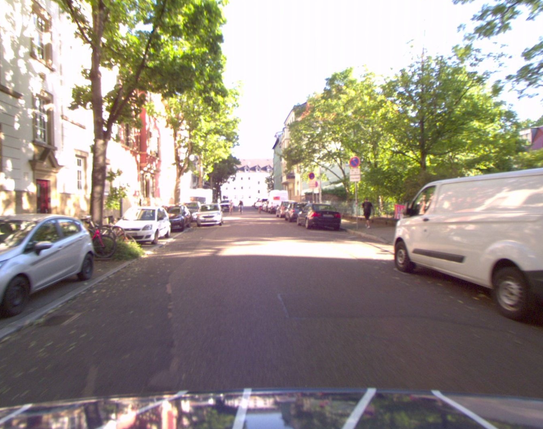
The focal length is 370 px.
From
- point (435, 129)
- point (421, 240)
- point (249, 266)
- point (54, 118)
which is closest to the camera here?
point (421, 240)

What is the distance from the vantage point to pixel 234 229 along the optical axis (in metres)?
21.1

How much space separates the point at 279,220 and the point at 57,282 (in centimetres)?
2205

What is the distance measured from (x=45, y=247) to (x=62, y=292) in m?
1.05

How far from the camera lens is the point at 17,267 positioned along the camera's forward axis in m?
5.35

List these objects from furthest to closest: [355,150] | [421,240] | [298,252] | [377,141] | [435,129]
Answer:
[355,150] > [377,141] > [435,129] > [298,252] > [421,240]

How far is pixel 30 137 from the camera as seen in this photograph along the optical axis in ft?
38.7

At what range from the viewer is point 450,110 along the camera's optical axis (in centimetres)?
1803

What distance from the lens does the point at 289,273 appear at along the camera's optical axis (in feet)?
27.5

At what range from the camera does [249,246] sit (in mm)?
13348

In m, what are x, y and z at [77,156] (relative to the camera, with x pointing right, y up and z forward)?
(-8.54, 2.53, 15.34)

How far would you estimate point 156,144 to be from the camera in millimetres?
27745

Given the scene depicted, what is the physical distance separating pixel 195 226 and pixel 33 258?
19.4 meters

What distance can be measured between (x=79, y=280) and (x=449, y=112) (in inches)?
716

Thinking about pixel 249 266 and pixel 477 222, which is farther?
pixel 249 266

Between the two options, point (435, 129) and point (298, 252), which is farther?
point (435, 129)

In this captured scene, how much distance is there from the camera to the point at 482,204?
5.67m

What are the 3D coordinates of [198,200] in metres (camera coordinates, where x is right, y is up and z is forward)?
(-7.33, 1.41, 35.57)

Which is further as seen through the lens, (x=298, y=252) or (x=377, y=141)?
(x=377, y=141)

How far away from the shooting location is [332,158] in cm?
2908

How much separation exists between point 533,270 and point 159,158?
2814 centimetres

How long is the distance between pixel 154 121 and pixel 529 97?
23.4 m

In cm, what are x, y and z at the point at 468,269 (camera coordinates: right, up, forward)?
(295, -83, 581)
